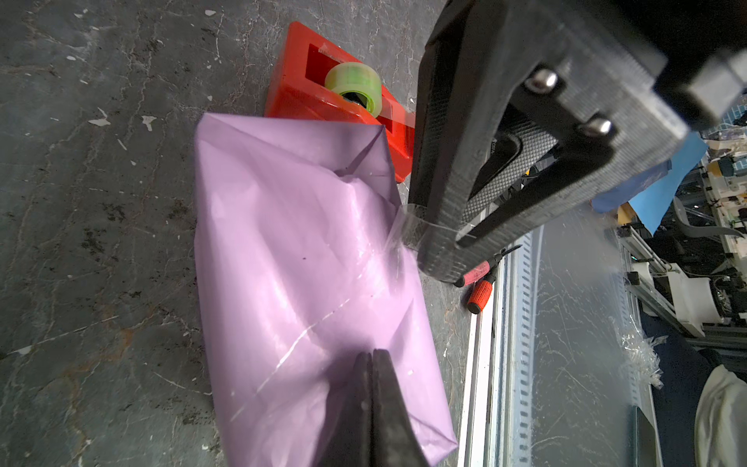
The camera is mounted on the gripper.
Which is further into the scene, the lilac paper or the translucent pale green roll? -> The translucent pale green roll.
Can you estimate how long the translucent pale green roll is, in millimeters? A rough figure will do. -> 43 millimeters.
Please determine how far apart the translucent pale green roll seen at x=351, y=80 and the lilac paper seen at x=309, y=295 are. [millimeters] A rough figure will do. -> 166 millimeters.
